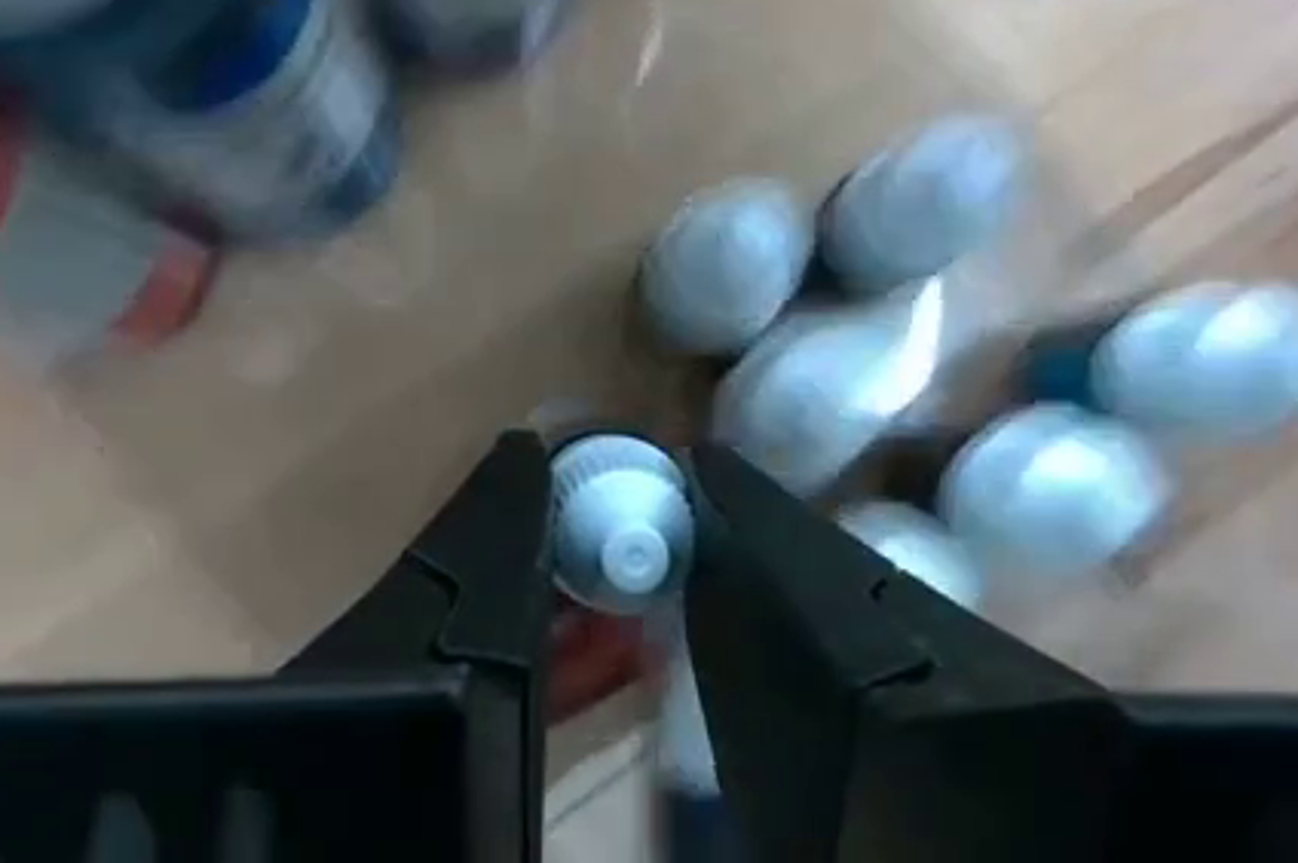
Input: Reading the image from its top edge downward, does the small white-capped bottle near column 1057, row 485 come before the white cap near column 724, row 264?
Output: no
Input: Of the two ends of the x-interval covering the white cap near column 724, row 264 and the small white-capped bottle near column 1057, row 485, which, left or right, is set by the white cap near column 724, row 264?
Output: left
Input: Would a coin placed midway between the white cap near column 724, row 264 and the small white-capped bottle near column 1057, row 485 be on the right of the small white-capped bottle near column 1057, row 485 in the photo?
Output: no
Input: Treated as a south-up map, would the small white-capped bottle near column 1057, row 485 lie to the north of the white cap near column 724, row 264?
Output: yes
